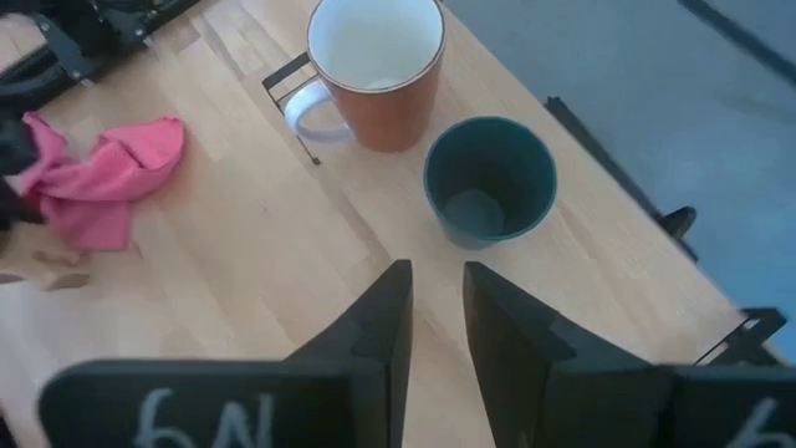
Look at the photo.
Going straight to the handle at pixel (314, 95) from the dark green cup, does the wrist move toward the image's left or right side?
Left.
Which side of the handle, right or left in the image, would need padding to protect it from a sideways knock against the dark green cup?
Right.
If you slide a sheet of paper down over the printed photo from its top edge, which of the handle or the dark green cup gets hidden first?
The handle.
